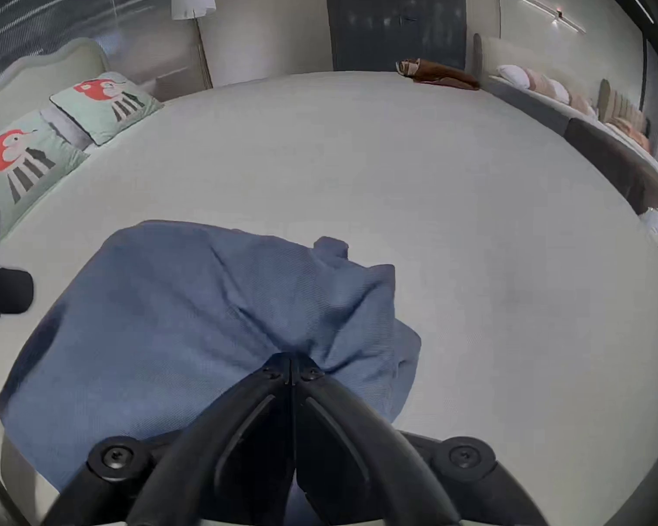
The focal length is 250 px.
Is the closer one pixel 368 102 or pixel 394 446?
pixel 394 446

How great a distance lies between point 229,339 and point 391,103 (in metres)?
0.537

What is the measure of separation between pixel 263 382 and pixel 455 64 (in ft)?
10.343

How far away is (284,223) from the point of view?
191 millimetres

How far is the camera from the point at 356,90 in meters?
0.550

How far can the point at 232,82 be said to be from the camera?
205.4 cm

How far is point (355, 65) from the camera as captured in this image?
6.603 ft

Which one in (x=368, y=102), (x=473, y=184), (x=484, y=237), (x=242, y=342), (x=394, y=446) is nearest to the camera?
(x=394, y=446)

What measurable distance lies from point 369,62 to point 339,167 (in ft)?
8.676

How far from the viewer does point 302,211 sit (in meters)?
0.200

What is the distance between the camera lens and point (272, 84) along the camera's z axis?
28.73 inches

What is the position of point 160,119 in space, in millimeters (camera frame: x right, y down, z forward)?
(-556, -486, 605)

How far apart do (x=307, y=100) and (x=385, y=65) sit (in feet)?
7.695

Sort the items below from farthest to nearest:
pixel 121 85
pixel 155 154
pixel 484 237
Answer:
pixel 121 85
pixel 155 154
pixel 484 237

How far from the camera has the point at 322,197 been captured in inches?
8.45

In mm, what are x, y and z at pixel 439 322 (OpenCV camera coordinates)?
(64, 34, 132)

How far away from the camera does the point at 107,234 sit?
199 millimetres

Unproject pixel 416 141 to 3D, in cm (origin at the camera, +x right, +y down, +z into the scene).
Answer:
(12.4, -16.1, 29.9)

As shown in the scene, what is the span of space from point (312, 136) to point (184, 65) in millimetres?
2437

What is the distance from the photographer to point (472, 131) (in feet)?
1.137

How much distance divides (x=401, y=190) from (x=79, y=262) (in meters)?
0.342

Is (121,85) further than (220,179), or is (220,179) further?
(121,85)

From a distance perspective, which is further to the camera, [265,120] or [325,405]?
[265,120]
